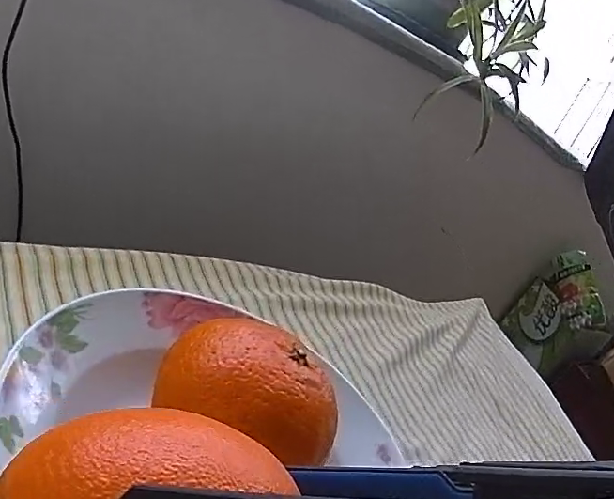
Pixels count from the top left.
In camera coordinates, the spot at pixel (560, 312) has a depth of 84.4 cm.
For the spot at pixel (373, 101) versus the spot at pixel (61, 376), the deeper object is the spot at pixel (373, 101).
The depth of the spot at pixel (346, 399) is 26.5 cm.
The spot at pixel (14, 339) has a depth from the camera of 22.3 cm.
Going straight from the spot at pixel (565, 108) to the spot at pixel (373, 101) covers 171.6 cm.
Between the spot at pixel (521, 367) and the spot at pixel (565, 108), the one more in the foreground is the spot at pixel (521, 367).
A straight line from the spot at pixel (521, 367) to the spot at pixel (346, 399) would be 28.5 cm long.
